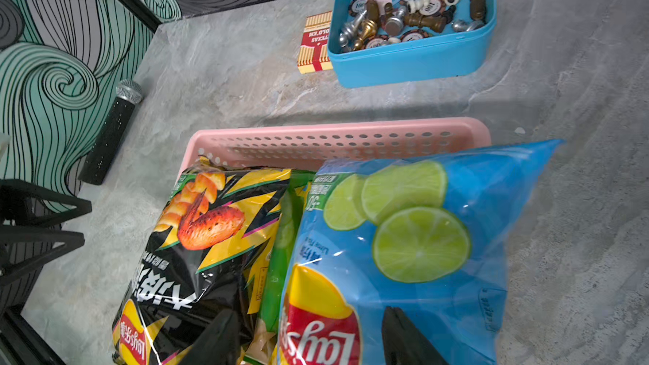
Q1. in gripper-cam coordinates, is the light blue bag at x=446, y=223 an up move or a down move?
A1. Up.

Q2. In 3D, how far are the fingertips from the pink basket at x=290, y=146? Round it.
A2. 9 inches.

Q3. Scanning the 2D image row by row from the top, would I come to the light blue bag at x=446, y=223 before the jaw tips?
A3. Yes.

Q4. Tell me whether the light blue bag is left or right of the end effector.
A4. Right.

